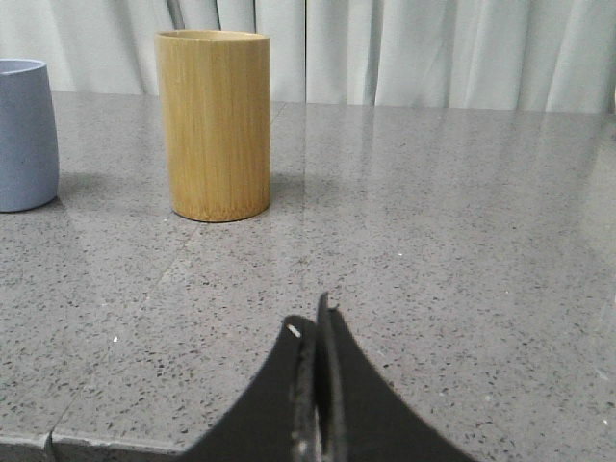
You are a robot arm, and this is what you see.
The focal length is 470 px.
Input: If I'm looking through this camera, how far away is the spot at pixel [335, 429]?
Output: 0.069 meters
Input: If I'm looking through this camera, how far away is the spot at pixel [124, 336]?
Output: 0.242 meters
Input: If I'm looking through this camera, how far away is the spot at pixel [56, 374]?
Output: 0.218 meters
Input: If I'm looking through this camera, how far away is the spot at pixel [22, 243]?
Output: 0.328 meters
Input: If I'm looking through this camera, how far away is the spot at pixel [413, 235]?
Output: 0.348 meters
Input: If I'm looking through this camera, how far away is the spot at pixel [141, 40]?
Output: 0.741 meters
